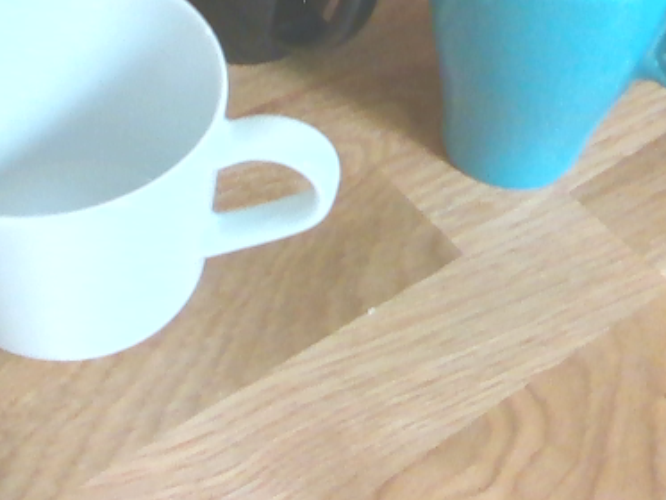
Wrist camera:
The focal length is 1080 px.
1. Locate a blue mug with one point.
572,22
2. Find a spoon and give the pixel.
No spoon in view, so I can't say.
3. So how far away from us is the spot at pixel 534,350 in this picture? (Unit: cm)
Around 34.7 centimetres
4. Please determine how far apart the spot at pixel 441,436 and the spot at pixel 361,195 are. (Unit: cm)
Around 9.7 centimetres
